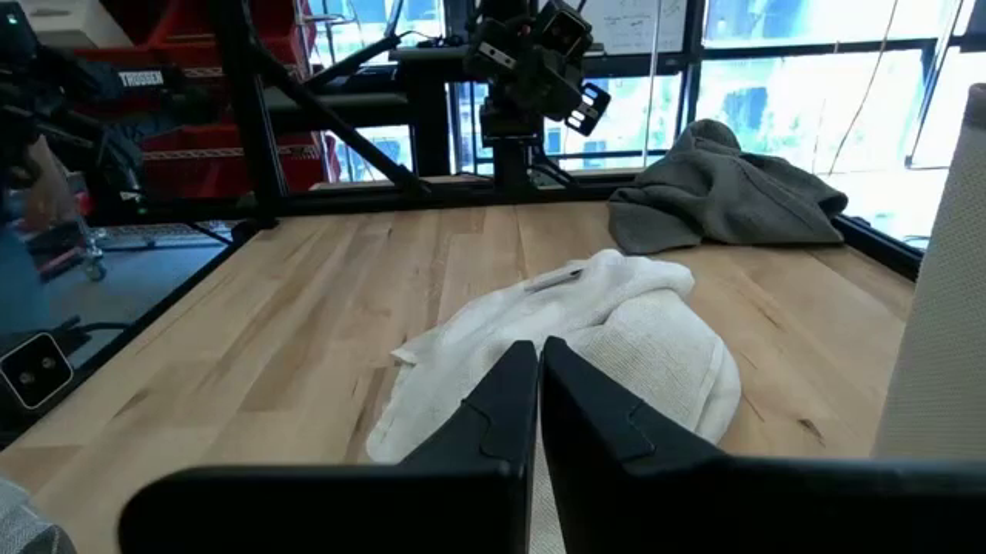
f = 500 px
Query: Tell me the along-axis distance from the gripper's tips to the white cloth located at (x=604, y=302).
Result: 192 mm.
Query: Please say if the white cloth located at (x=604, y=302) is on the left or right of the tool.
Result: Right.
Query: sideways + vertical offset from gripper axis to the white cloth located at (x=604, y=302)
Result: Right 58 mm, down 68 mm.
